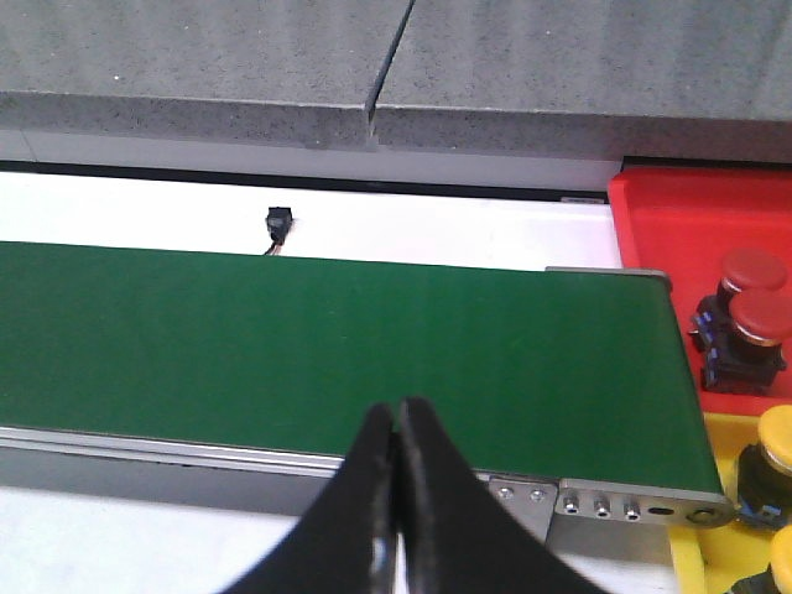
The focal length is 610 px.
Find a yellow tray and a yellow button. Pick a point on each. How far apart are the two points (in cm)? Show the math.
Yellow tray: at (722, 556), depth: about 33.1 cm
Yellow button: at (776, 421), depth: about 30.4 cm
Offset in the image plane: about 8.0 cm
Depth offset = 33.1 - 30.4 = 2.7 cm
Distance = sqrt(offset in the image plane^2 + depth offset^2) = sqrt(8.0^2 + 2.7^2) = 8.4 cm
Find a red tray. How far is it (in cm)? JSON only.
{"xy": [681, 217], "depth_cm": 53.7}
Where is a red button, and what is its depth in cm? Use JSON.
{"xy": [751, 269], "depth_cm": 38.0}
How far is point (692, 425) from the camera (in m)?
0.314
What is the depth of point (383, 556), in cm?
6.7
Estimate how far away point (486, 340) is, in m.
0.360
